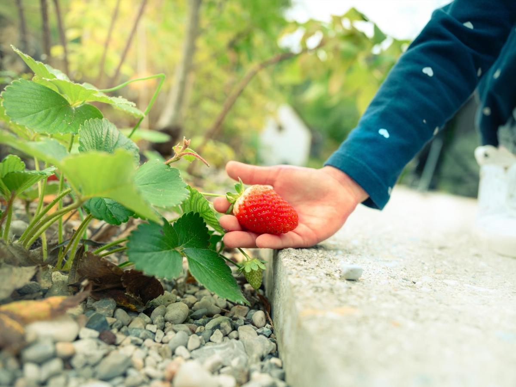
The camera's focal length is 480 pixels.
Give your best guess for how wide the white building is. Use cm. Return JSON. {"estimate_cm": 44.4}
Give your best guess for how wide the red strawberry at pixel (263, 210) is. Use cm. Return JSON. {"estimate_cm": 3.2}
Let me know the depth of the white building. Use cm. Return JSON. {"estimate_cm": 365.8}
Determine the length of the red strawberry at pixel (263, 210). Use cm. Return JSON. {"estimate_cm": 5.2}
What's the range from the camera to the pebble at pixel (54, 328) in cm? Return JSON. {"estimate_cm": 24.5}
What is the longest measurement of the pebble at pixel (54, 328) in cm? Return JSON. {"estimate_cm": 2.8}
